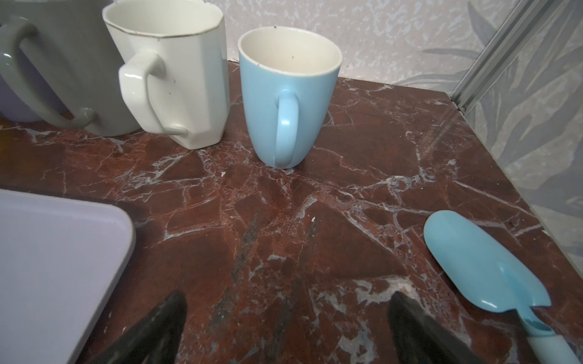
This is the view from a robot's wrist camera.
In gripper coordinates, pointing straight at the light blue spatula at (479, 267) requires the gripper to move down.
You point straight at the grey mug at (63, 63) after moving 18cm left and 9cm up.
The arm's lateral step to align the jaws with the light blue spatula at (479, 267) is 16cm right.
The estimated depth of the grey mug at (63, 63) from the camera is 17cm.
